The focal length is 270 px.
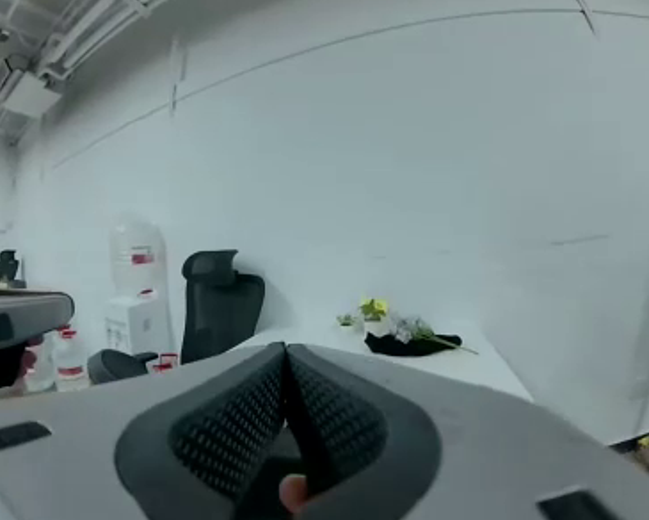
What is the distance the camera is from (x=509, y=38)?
0.96 m

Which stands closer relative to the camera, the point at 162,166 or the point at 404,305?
the point at 404,305

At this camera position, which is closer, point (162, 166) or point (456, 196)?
point (456, 196)

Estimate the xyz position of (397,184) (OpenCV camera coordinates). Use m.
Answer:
(0.331, -0.327, 1.170)

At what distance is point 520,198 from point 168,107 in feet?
7.29

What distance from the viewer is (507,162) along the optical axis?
103.4 centimetres

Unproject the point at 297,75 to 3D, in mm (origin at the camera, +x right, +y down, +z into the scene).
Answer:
(-123, -1012, 1275)

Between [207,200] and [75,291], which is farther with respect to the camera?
[75,291]

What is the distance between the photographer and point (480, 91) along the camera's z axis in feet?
3.40

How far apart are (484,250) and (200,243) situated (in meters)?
1.47

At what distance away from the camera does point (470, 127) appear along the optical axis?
1064 millimetres

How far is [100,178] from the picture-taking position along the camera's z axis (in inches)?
71.91

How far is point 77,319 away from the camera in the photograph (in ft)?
6.63

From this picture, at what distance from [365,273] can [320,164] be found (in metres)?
0.56

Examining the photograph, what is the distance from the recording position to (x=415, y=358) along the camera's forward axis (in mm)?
935

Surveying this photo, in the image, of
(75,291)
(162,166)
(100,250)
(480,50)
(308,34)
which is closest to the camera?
(480,50)

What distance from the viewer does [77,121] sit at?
2009 millimetres

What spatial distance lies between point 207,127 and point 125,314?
1264 millimetres

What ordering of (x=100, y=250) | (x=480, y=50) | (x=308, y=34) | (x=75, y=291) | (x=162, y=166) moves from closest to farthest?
(x=480, y=50)
(x=308, y=34)
(x=162, y=166)
(x=100, y=250)
(x=75, y=291)

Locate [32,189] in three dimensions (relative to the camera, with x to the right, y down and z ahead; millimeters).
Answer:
(-4091, -812, 2422)

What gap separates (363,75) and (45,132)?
14.454ft

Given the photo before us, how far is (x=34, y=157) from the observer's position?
8.023 ft

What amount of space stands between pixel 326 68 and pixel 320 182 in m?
0.65
